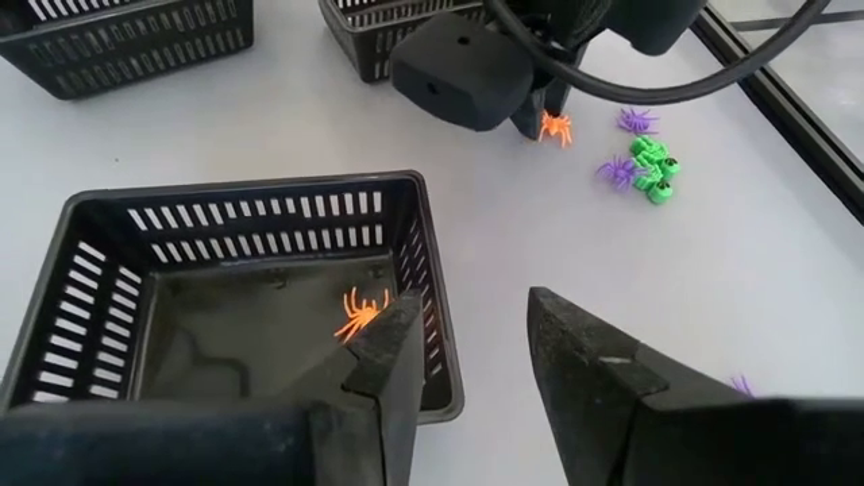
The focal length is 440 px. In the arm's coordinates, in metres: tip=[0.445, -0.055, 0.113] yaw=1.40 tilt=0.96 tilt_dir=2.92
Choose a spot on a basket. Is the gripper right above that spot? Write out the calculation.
Basket: pixel (435, 354)
Spot straight below the gripper: (448, 383)
Offset right in the picture ≈ -0.004 m
Offset up in the picture ≈ 0.015 m
Picture right, in the arm's axes = (cos(yaw), sin(yaw)) = (cos(1.40), sin(1.40)) = (0.170, 0.985)
Picture up, in the arm's axes = (-sin(yaw), cos(yaw)) = (-0.985, 0.170)
Move = offset right × picture right + offset up × picture up = -0.004 × (0.170, 0.985) + 0.015 × (-0.985, 0.170) = (-0.015, -0.001) m
Goal = tip + move = (0.445, -0.055) + (-0.015, -0.001) = (0.430, -0.056) m
Distance to move = √((-0.015)² + (-0.001)²) = 0.015 m
Lined up (within 0.02 m)? 0.015 < 0.02, so yes
